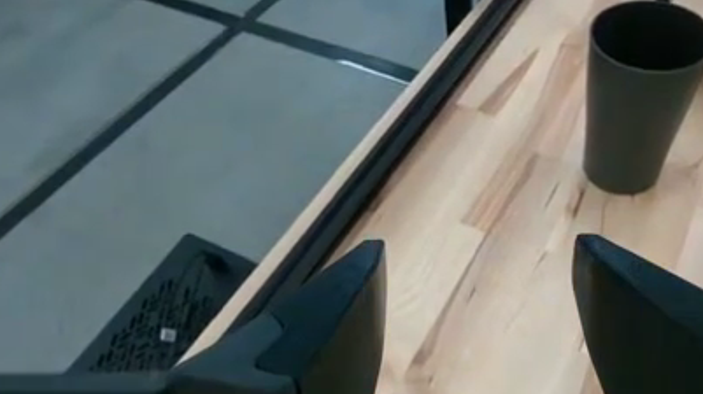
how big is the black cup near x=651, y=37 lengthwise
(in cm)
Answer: around 14.1 centimeters
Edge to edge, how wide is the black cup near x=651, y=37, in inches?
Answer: around 2.7 inches
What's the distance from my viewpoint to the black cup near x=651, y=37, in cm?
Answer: around 40.2 centimeters
